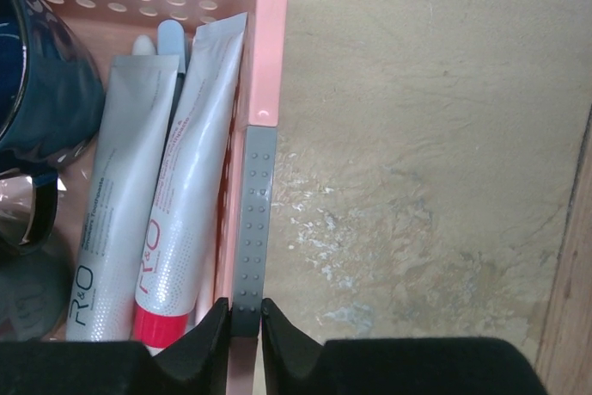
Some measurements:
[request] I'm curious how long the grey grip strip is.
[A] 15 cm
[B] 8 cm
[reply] B
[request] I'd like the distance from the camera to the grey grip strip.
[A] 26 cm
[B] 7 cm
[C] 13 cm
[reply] C
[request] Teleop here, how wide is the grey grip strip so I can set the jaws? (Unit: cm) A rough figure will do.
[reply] 1 cm.
